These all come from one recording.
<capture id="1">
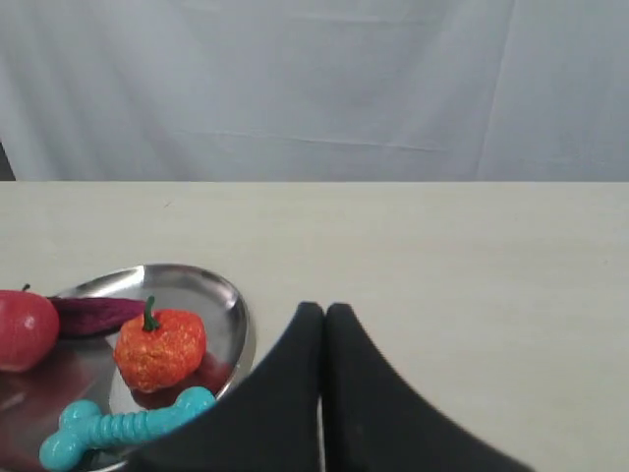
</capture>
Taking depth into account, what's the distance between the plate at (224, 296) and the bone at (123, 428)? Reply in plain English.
Close to 7.0 inches.
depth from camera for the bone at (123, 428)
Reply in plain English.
The bone at (123, 428) sits about 14.8 inches away.
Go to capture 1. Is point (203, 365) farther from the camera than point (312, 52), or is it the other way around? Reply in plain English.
The more distant is point (312, 52).
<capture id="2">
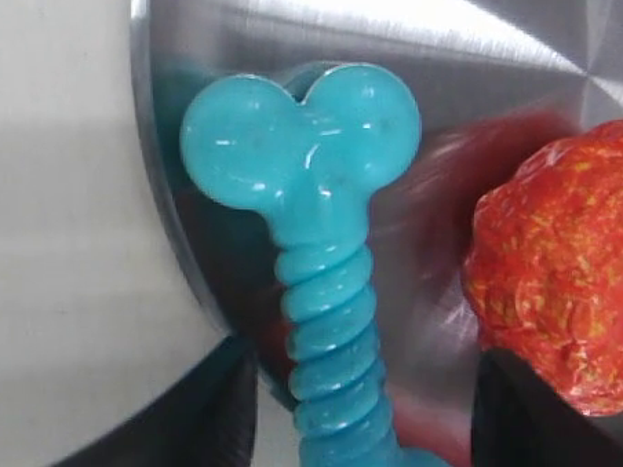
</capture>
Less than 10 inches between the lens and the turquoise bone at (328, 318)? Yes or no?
yes
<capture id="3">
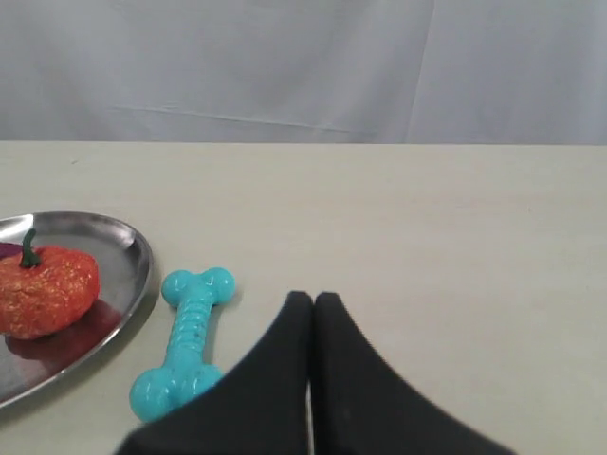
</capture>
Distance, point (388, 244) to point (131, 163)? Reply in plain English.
Approximately 15.0 inches.
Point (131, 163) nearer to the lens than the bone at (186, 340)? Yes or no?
no
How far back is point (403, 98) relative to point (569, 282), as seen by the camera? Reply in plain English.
Point (403, 98) is farther by 23.3 inches.
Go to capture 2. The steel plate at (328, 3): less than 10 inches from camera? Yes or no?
yes
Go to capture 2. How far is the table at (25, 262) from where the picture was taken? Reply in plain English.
That's 6.9 inches.
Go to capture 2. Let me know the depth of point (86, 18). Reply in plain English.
About 6.5 inches from the camera.
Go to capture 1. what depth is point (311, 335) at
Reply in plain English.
It's roughly 3.8 inches from the lens.
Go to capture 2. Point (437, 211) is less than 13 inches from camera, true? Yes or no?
yes
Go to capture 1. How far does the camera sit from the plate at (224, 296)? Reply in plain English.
Its depth is about 20.8 inches.
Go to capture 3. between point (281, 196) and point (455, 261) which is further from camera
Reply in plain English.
Point (281, 196), it's more distant.
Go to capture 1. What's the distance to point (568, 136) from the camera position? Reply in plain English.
Looks like 39.3 inches.
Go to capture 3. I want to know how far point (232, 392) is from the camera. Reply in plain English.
About 2.7 inches from the camera.
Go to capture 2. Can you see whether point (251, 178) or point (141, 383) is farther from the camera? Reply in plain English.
That's point (141, 383).
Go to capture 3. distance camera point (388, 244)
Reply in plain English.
The depth is 18.3 inches.
